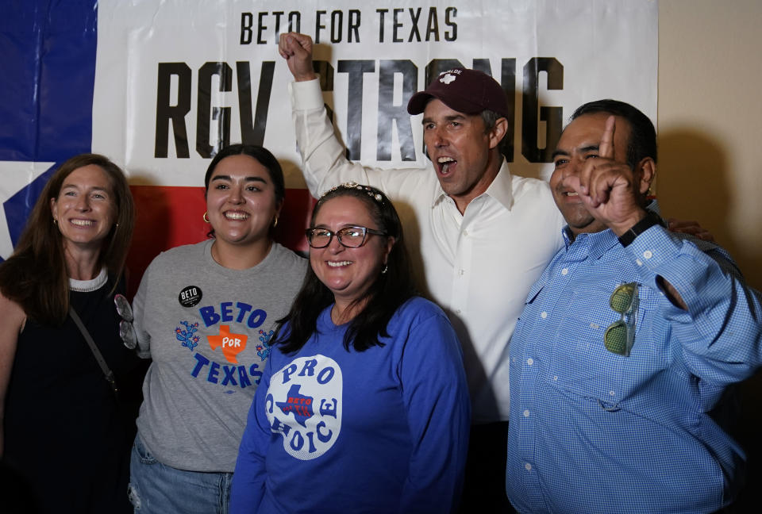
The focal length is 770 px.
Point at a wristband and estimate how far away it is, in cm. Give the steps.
Pixel: (640, 228)
Edges: (619, 242), (660, 216)
Size in the image = √((660 − 619)² + (242 − 216)²) = 49 px
True size ≈ 6.9 cm
Depth = focal length × true size ÷ size in the image = 770 × 6.9 ÷ 49 = 108.4 cm
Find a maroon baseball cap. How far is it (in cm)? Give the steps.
Pixel: (463, 93)
Edges: (410, 97), (505, 93)
Size in the image = √((505 − 410)² + (97 − 93)²) = 95 px
True size ≈ 19.2 cm
Depth = focal length × true size ÷ size in the image = 770 × 19.2 ÷ 95 = 155.6 cm
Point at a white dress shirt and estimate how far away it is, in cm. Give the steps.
Pixel: (452, 243)
Edges: (304, 82), (516, 320)
Size in the image = √((516 − 304)² + (320 − 82)²) = 319 px
True size ≈ 65.2 cm
Depth = focal length × true size ÷ size in the image = 770 × 65.2 ÷ 319 = 157.4 cm
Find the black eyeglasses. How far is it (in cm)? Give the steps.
Pixel: (341, 235)
Edges: (307, 238), (386, 234)
Size in the image = √((386 − 307)² + (238 − 234)²) = 79 px
True size ≈ 14.6 cm
Depth = focal length × true size ÷ size in the image = 770 × 14.6 ÷ 79 = 142.3 cm
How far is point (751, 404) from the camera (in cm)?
180.1
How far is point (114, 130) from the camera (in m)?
2.10
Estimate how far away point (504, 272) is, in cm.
154.9
